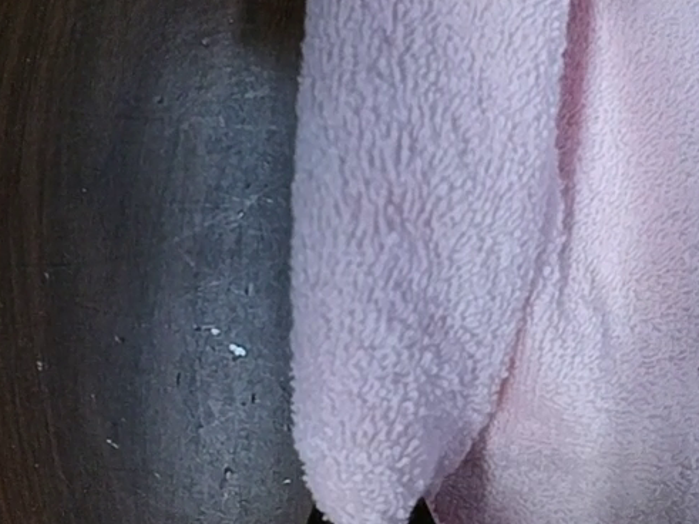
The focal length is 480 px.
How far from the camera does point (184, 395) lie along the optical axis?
0.377 ft

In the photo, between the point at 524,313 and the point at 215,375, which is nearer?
the point at 524,313

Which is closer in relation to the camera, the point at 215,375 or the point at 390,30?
the point at 390,30

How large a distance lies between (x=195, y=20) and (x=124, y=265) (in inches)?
2.69

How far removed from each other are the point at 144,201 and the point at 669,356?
0.415 ft

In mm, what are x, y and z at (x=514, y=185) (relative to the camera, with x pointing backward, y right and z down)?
(-69, 25, -11)

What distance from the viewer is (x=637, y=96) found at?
79mm

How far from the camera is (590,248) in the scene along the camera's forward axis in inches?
3.17

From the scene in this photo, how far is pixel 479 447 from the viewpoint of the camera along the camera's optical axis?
3.41 inches

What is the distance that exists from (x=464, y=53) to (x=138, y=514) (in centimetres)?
14.1

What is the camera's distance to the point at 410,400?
0.07m

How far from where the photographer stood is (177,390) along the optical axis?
0.12m

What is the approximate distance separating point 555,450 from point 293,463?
0.198 ft

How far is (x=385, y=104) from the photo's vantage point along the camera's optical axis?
65mm

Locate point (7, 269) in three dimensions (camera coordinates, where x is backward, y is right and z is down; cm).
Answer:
(-12.8, -10.9, 0.4)

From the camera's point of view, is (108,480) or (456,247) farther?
(108,480)

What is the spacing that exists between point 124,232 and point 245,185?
3.7 cm

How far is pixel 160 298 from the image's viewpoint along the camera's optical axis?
4.57 inches

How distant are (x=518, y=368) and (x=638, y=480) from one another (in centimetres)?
3.8

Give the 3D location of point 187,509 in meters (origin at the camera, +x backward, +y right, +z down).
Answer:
(-0.115, -0.044, 0.068)

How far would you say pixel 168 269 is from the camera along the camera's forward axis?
0.12m
